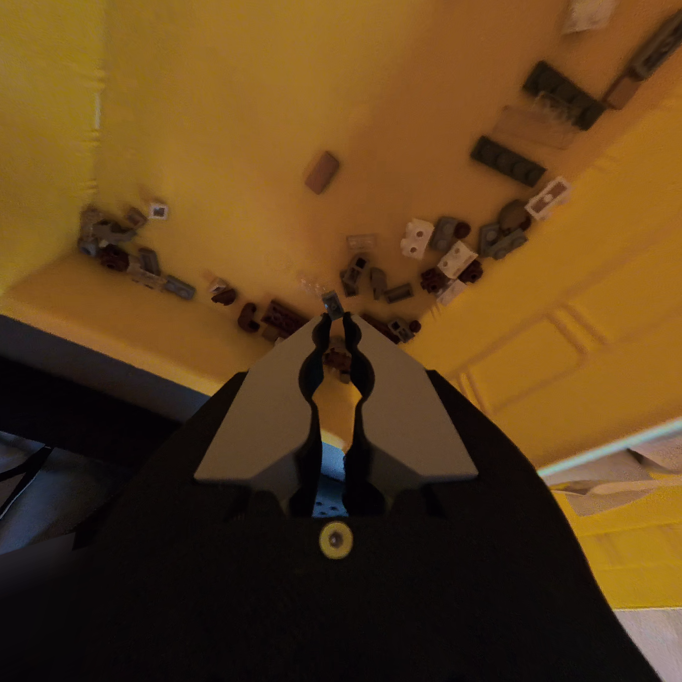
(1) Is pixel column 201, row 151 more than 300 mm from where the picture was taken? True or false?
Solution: False
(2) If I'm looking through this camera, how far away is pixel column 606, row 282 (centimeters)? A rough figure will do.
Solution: 10
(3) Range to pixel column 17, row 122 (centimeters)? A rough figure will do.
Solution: 10
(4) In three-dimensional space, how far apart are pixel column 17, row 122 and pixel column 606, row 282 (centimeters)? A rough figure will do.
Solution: 21
